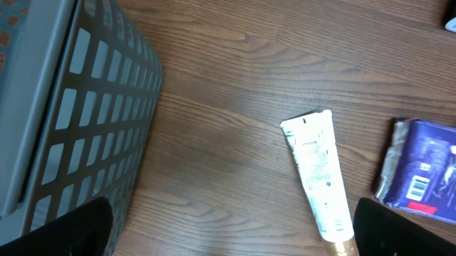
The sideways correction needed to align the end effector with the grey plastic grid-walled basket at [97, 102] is 100mm to the left.
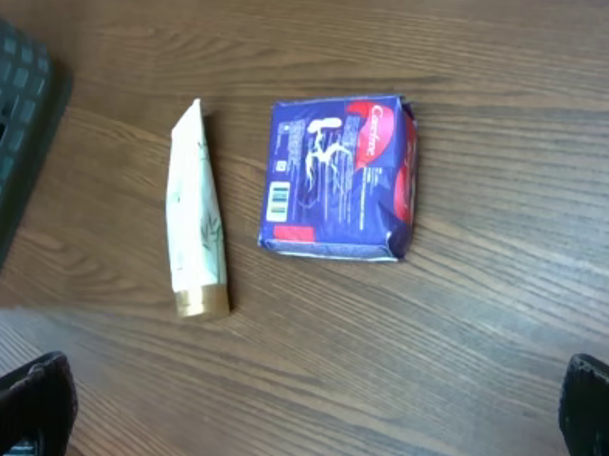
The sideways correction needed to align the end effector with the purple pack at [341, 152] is 19mm to the right.
